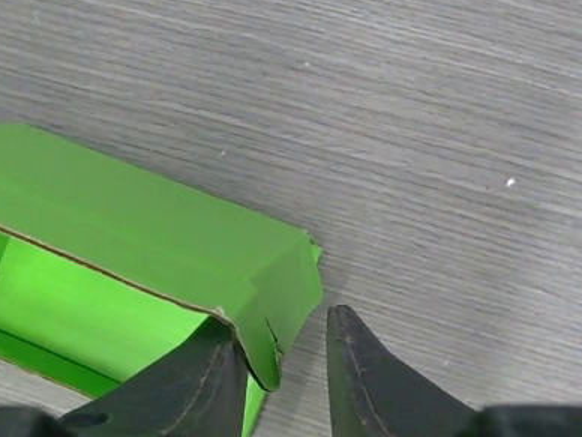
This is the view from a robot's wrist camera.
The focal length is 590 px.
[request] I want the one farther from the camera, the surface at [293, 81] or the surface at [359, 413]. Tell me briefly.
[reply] Probably the surface at [293, 81].
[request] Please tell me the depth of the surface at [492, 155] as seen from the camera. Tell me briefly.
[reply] Depth: 22.7cm.
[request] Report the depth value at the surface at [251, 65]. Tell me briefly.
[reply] Its depth is about 24.2cm.
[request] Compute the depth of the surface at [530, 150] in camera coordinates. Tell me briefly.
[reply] Depth: 22.6cm.
